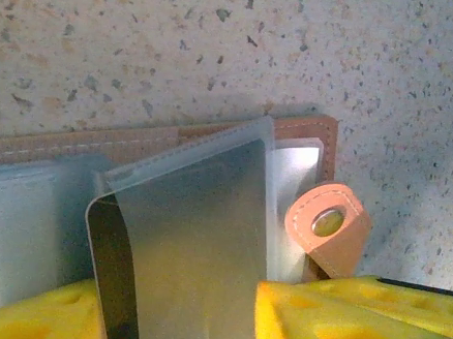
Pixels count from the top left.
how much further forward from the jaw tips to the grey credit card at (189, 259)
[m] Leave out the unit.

0.007

